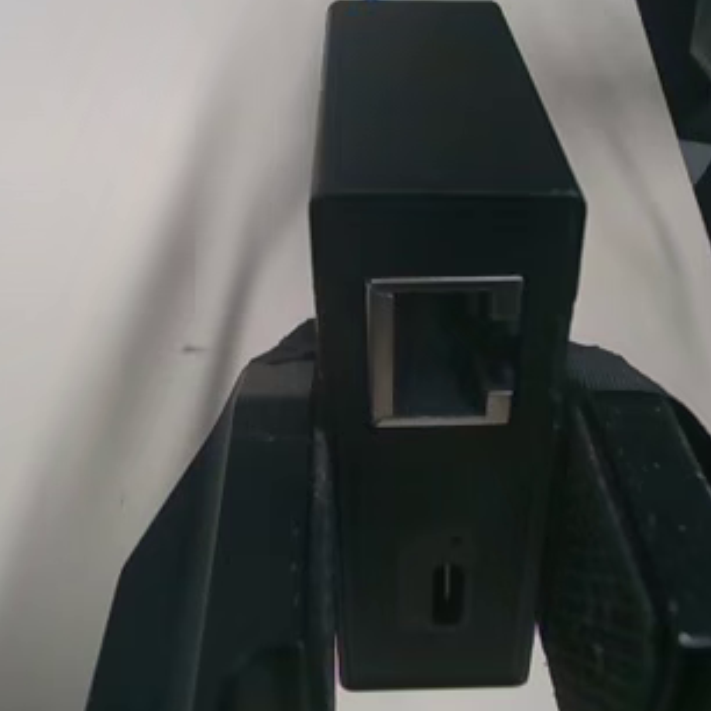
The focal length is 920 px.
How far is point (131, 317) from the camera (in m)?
0.230
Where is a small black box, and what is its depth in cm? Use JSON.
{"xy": [444, 217], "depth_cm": 6.8}
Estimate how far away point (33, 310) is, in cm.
22.2
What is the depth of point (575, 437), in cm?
7.5
